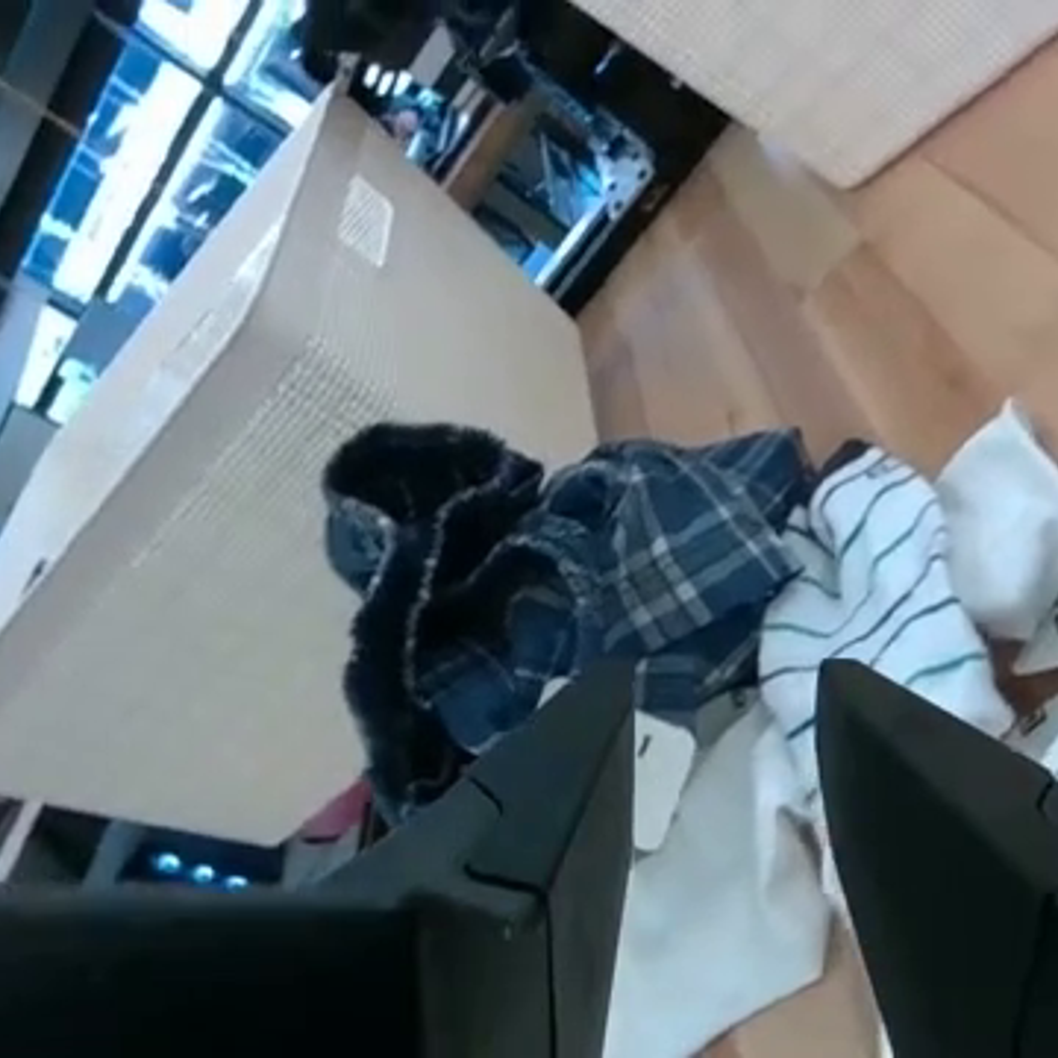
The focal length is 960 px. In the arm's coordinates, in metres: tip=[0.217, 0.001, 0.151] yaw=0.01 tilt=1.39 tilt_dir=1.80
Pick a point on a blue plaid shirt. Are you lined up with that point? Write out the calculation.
Blue plaid shirt: pixel (527, 574)
Spot straight below the gripper: right of the image
Gap right in the image ≈ -0.112 m
Gap up in the image ≈ 0.159 m
Image right, in the arm's axes = (cos(yaw), sin(yaw)) = (cos(0.01), sin(0.01)) = (1.000, 0.010)
Image up, in the arm's axes = (-sin(yaw), cos(yaw)) = (-0.010, 1.000)
Move = gap right * image right + gap up * image up = -0.112 * (1.000, 0.010) + 0.159 * (-0.010, 1.000) = (-0.114, 0.158) m
Goal = tip + move = (0.217, 0.001) + (-0.114, 0.158) = (0.103, 0.159) m
Length of the move = sqrt((-0.114)^2 + 0.158^2) = 0.195 m
Lined up (within 0.02 m)? 0.195 >= 0.02, so no
